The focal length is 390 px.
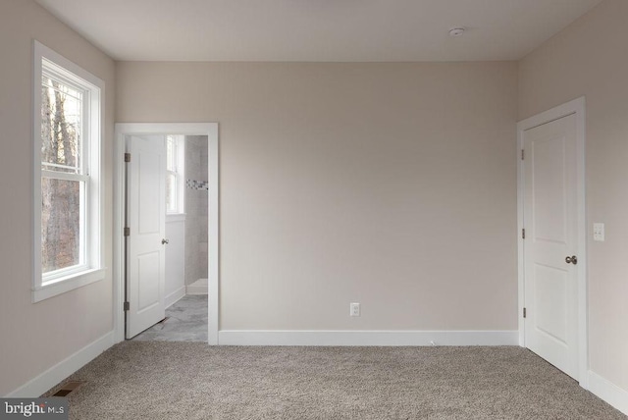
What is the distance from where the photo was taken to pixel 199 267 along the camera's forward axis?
6395 mm

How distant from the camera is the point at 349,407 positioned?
98.0 inches

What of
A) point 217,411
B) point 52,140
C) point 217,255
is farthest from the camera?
point 217,255

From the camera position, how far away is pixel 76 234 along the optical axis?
127 inches

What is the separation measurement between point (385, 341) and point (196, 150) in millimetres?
4297

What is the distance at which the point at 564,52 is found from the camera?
3.03m

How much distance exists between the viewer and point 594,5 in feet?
8.76

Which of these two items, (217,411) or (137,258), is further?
(137,258)

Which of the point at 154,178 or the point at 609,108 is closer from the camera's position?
the point at 609,108

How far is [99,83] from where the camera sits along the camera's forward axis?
3.40 meters

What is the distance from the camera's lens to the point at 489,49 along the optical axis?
3414 millimetres

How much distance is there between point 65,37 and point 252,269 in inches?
94.4

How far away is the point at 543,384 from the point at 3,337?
3.61m

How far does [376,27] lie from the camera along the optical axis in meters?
3.00

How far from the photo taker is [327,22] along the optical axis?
290cm

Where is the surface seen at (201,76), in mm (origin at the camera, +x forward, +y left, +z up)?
(3689, 1068, 1273)

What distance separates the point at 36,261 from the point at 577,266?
12.5 ft

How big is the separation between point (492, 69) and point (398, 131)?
1.06m

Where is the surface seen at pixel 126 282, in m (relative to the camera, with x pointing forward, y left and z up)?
(3.79, 1.83, -0.70)

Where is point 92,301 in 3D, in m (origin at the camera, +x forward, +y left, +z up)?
(3.30, 1.88, -0.78)

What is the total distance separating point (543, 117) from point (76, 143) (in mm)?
3906

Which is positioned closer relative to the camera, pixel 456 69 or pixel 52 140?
pixel 52 140

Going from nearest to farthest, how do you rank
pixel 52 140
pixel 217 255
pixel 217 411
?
pixel 217 411, pixel 52 140, pixel 217 255
